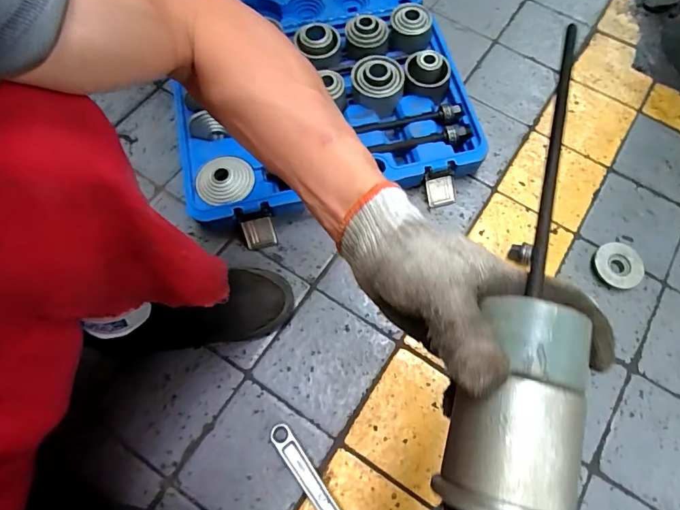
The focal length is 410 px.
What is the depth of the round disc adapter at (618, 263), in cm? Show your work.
Opposite edges: (593, 266), (644, 266)
True size: about 8.1 cm
Size in the image = 644 - 593 = 51 px
Distance from the camera = focal length * true size / size in the image = 410 * 8.1 / 51 = 65.1 cm
